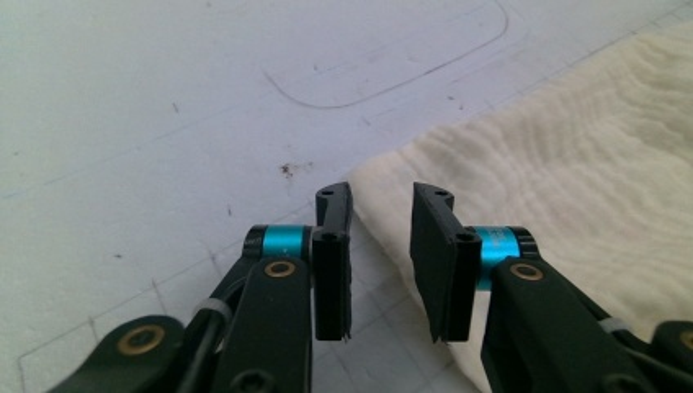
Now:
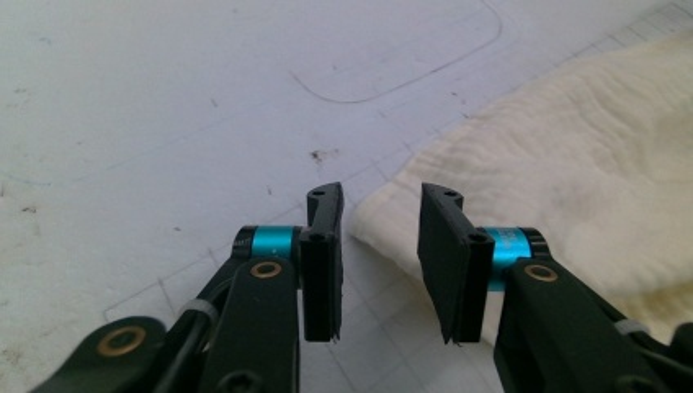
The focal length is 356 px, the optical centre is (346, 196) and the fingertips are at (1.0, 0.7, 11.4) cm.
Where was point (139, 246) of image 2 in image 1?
[72, 276]
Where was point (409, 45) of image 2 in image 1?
[402, 42]
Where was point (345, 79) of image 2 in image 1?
[327, 81]
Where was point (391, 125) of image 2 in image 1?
[376, 134]
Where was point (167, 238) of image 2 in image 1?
[105, 266]
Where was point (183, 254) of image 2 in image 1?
[122, 287]
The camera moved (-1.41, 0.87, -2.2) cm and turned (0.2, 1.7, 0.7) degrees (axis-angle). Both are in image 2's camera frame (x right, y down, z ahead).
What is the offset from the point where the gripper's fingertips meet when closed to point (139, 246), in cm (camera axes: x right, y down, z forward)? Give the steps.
Same point in image 1: (72, 276)
Lens distortion: small
With the camera's turn undone = (72, 276) rotated by (-0.2, -1.7, -0.7) degrees = (56, 283)
Disparity in x = 56 − 139 = -83 px
Pixels from centre = 56 − 346 = -290 px
Depth = (focal length × move right − pixels from centre × move ahead) / disparity = (356 × (-1.41) − (-290) × (-2.2)) / (-83) = (-501.96 − 638) / (-83) = -1139.96 / (-83) = 13.7 cm
Right of the camera = (x − centre x) × depth / focal length = (139 − 346) × 13.7 / 356 = -8.0 cm
Down from the camera = (y − centre y) × depth / focal length = (246 − 196) × 13.7 / 356 = 1.9 cm
From the fingertips = (right, down, depth) − fingertips = (-8.0, 1.9, 13.7) − (1.0, 0.7, 11.4) = (-9.0, 1.2, 2.3) cm
Is that point where the fingertips would close? no
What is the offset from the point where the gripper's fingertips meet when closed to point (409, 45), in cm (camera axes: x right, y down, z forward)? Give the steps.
Same point in image 1: (402, 42)
Lens distortion: small
With the camera's turn undone = (402, 42) rotated by (-0.2, -1.7, -0.7) degrees = (389, 44)
Disparity in x = 389 − 409 = -20 px
Pixels from centre = 389 − 346 = 43 px
Depth = (focal length × move right − pixels from centre × move ahead) / disparity = (356 × (-1.41) − 43 × (-2.2)) / (-20) = (-501.96 − (-94.6)) / (-20) = -407.36 / (-20) = 20.4 cm
Right of the camera = (x − centre x) × depth / focal length = (409 − 346) × 20.4 / 356 = 3.6 cm
Down from the camera = (y − centre y) × depth / focal length = (45 − 196) × 20.4 / 356 = -8.7 cm
From the fingertips = (right, down, depth) − fingertips = (3.6, -8.7, 20.4) − (1.0, 0.7, 11.4) = (2.6, -9.4, 9.0) cm
Is that point where the fingertips would close? no
